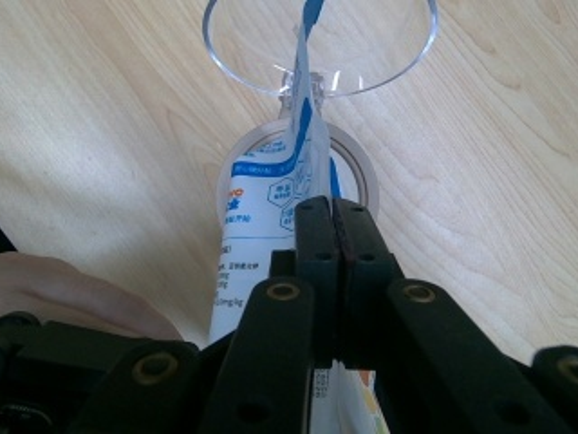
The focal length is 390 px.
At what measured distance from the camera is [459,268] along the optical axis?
0.29 m

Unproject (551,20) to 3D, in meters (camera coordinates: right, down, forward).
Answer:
(0.201, -0.150, 0.294)

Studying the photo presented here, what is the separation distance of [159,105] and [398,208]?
18.5 cm

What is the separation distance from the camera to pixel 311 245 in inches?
3.49

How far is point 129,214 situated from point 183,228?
0.04m

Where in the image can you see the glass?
(221, 55)

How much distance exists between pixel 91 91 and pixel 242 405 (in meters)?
0.28

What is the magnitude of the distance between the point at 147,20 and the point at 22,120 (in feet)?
0.36

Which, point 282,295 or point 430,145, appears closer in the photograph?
point 282,295

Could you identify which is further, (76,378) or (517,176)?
(517,176)

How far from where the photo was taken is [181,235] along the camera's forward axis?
276 millimetres

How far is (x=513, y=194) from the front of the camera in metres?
0.29

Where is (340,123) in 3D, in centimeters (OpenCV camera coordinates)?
(3.7, -6.7, 28.4)

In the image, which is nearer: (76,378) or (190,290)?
(76,378)

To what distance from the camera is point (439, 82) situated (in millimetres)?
288

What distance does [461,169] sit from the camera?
0.29 metres

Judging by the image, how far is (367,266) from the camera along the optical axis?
8.1 centimetres

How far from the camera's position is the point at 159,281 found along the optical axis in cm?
27.5
